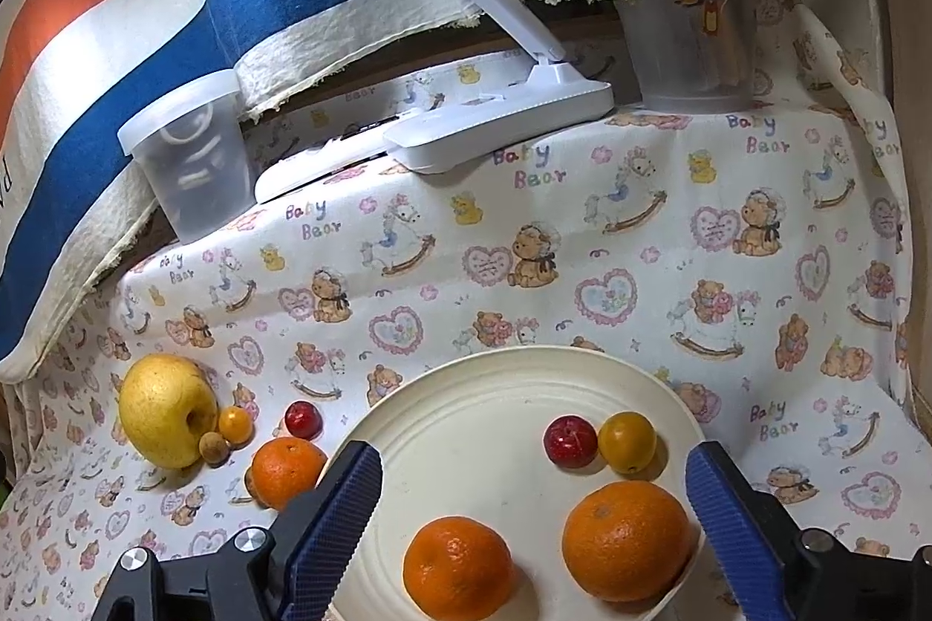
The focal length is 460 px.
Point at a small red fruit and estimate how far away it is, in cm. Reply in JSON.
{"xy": [570, 440], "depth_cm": 21.9}
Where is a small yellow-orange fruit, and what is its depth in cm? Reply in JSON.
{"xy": [628, 440], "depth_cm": 20.7}
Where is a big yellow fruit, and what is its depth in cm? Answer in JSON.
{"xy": [164, 409], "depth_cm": 23.9}
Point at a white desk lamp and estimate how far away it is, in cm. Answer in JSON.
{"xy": [506, 119], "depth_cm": 22.1}
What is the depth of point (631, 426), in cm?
21.0
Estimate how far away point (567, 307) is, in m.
0.27
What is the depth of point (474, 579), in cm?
14.8
